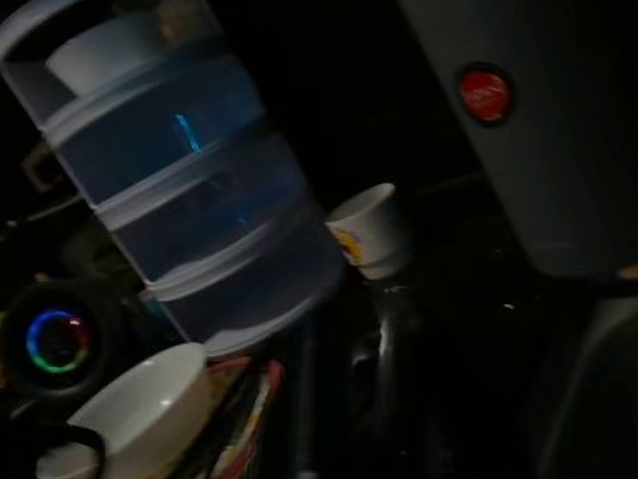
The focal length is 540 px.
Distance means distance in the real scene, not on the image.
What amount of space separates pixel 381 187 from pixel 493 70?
0.279 m

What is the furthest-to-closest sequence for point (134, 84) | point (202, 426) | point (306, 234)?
point (306, 234), point (134, 84), point (202, 426)

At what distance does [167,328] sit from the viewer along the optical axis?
674 mm

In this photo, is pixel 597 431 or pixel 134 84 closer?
pixel 597 431

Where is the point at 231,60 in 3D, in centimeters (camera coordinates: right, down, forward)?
(-9.8, -20.1, 59.7)

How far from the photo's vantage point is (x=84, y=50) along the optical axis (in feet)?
1.727

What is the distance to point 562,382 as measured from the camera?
35.9 cm

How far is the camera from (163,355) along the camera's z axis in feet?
1.739

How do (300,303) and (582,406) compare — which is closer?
(582,406)

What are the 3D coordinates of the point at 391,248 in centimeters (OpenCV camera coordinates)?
(7.9, 0.9, 58.3)

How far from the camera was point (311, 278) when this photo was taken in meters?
0.633

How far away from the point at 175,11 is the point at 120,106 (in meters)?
0.124

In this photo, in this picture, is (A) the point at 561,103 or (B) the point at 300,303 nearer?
(A) the point at 561,103

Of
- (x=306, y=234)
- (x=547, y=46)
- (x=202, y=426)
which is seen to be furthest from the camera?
(x=306, y=234)

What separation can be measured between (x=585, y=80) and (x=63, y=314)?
592 mm

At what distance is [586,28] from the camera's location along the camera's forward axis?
0.330 metres

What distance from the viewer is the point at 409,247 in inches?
23.30

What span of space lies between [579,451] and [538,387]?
0.155 feet

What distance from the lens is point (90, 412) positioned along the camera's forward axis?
0.501 meters

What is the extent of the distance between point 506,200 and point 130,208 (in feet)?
1.251

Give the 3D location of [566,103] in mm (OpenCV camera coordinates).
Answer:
(162, -89, 344)

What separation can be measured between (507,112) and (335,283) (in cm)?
32.4

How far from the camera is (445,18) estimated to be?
0.352m
